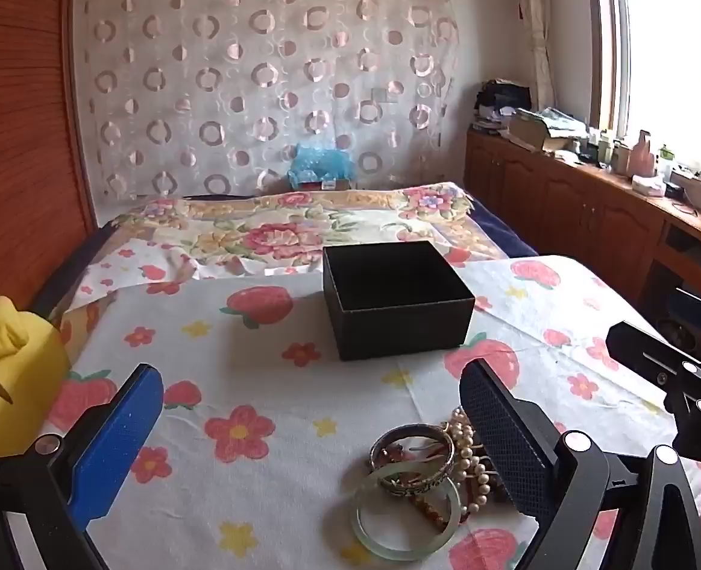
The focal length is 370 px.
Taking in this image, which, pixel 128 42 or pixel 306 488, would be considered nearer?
pixel 306 488

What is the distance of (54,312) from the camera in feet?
2.17

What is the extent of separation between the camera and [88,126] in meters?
1.66

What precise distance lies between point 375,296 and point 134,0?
2219 millimetres

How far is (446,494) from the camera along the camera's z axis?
0.728ft

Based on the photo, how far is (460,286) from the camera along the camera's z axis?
1.171 ft

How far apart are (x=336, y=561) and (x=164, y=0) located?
2.36 m

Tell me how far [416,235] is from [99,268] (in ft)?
3.30

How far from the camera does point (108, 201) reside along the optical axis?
6.280ft

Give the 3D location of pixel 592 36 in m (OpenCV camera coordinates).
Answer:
(1.380, -1.300, 1.360)

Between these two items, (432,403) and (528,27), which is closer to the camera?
(432,403)

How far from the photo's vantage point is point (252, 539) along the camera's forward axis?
188 mm

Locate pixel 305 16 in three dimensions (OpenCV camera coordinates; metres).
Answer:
(-0.214, -1.498, 1.674)

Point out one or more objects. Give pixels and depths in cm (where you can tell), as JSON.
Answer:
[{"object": "pale green jade bangle", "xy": [405, 517]}, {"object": "silver bangle", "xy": [412, 450]}, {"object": "floral bedspread", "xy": [301, 225], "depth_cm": 131.0}]

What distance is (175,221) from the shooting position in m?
1.24

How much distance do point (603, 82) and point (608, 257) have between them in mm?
1011

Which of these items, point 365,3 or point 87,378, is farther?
point 365,3

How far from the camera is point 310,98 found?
6.388 ft
